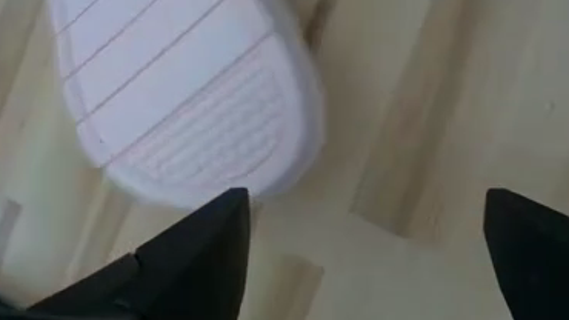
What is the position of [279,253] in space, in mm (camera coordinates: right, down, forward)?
(-2, 45, 249)

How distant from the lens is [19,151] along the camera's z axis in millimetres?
315

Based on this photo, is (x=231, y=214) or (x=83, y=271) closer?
(x=231, y=214)

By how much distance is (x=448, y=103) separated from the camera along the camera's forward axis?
220 mm

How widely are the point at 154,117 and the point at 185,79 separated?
19 mm

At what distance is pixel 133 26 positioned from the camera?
20.1cm

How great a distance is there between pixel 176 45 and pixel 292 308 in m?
0.14

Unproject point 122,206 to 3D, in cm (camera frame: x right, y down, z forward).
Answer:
(-8.9, 2.5, 28.5)

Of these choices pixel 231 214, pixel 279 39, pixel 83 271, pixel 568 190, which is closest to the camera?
pixel 231 214

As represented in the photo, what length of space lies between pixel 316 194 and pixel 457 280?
0.247 feet

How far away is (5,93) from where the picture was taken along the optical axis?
1.054ft

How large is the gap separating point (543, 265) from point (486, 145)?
5.61 inches

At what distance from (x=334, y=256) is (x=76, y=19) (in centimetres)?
15.9

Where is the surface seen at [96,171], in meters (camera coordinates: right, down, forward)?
(-0.106, 0.006, 0.292)

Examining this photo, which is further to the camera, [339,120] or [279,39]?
[339,120]

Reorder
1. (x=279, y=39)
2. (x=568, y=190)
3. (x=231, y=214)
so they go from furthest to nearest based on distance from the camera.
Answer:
1. (x=568, y=190)
2. (x=279, y=39)
3. (x=231, y=214)

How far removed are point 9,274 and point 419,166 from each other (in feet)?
0.82

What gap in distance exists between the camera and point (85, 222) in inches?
11.57

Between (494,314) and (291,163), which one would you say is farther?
(494,314)

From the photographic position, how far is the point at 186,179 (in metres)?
0.19

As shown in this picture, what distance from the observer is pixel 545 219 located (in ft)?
0.28

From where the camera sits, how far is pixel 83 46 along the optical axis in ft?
0.71

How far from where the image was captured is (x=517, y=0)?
20.9 cm
